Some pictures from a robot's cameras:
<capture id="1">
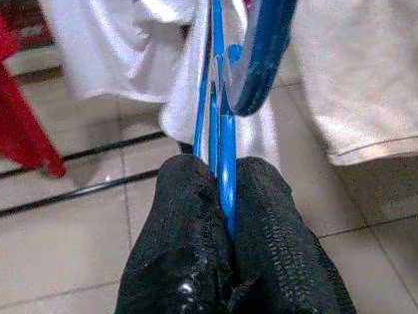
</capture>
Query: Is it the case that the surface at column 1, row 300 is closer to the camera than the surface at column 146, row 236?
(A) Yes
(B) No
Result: B
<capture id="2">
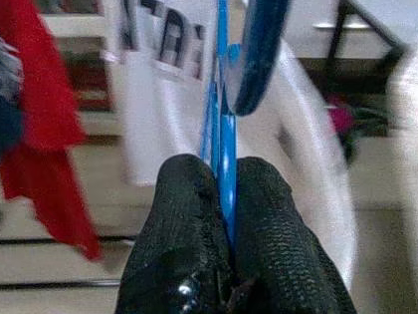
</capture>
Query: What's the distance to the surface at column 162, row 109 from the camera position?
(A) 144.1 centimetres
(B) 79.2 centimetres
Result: B
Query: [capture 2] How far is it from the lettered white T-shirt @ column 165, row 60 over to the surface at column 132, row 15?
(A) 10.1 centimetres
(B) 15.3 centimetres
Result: A
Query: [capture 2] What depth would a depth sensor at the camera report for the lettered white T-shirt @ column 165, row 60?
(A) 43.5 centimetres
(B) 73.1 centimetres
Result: B
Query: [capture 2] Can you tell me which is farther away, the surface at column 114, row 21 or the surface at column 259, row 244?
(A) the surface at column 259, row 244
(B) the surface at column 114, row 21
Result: B
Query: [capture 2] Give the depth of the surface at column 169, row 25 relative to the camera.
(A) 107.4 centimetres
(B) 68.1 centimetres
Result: B
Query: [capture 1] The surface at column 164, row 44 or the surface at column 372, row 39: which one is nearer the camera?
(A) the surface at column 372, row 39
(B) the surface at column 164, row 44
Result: A
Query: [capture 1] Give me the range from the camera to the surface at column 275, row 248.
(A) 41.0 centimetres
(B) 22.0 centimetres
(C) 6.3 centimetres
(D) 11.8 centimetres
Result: C
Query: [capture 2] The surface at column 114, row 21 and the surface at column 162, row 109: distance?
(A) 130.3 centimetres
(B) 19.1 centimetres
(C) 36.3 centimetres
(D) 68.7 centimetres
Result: B
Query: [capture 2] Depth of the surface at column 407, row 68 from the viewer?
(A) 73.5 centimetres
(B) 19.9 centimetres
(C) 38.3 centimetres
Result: C
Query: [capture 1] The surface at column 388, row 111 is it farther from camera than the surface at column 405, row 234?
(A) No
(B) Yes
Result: A
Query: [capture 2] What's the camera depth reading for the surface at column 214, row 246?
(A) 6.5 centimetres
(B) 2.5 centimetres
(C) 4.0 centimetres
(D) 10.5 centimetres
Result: A
